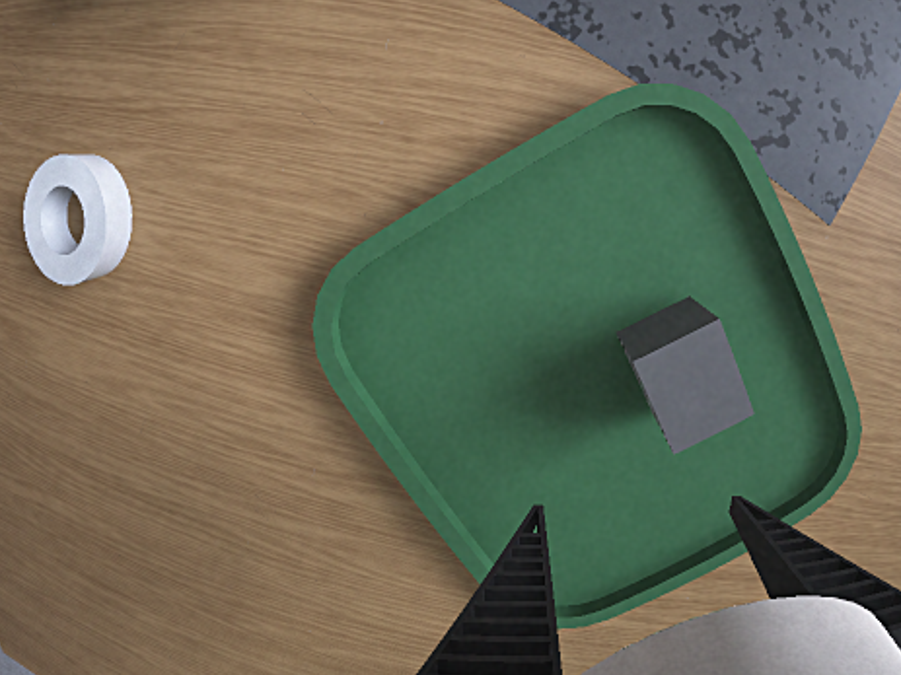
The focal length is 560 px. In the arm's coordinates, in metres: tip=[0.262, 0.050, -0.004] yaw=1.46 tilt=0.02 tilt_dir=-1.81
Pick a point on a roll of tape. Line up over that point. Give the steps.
Roll of tape: at (100, 218)
Going straight down, the gripper lands at: (610, 423)
Offset right in the picture ≈ -0.219 m
Offset up in the picture ≈ 0.086 m
Picture right, in the arm's axes = (cos(yaw), sin(yaw)) = (cos(1.46), sin(1.46)) = (0.111, 0.994)
Picture up, in the arm's axes = (-sin(yaw), cos(yaw)) = (-0.994, 0.111)
Move = offset right × picture right + offset up × picture up = -0.219 × (0.111, 0.994) + 0.086 × (-0.994, 0.111) = (-0.110, -0.208) m
New position = tip + move = (0.262, 0.050) + (-0.110, -0.208) = (0.152, -0.158) m
Distance to move = √((-0.110)² + (-0.208)²) = 0.235 m
Lined up to begin with (within 0.02 m)? 0.235 ≥ 0.02, so no
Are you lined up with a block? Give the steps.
Block: at (685, 372)
Going straight down, the gripper lands at: (610, 423)
Offset right in the picture ≈ 0.018 m
Offset up in the picture ≈ 0.034 m
Picture right, in the arm's axes = (cos(yaw), sin(yaw)) = (cos(1.46), sin(1.46)) = (0.111, 0.994)
Picture up, in the arm's axes = (-sin(yaw), cos(yaw)) = (-0.994, 0.111)
Move = offset right × picture right + offset up × picture up = 0.018 × (0.111, 0.994) + 0.034 × (-0.994, 0.111) = (-0.032, 0.022) m
New position = tip + move = (0.262, 0.050) + (-0.032, 0.022) = (0.230, 0.072) m
Distance to move = √((-0.032)² + 0.022²) = 0.039 m
Lined up (within 0.02 m)? 0.039 ≥ 0.02, so no
